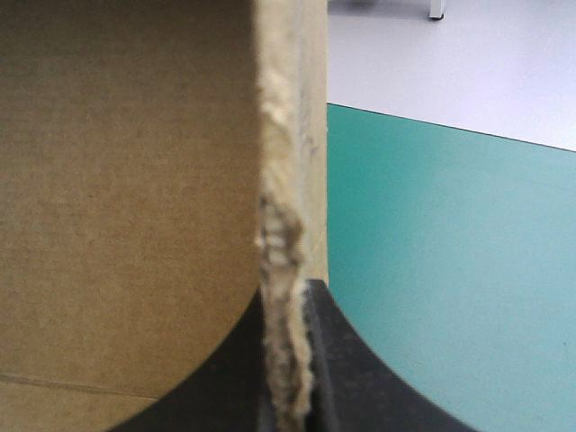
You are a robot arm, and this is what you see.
The spot at 340,135 vs the spot at 542,260: is the first one farther from the camera? Return a boolean.
True

From the camera, how far is the spot at 487,162 (m)? Digits only.
0.512

Tell me the distance between the camera and the spot at 503,13. (in m) Digits only.
1.885

please estimate depth for the spot at 522,294
(in m) Digits only.
0.416

Need to know the nearer one: the spot at 391,336 or the spot at 331,114.
spot at 391,336

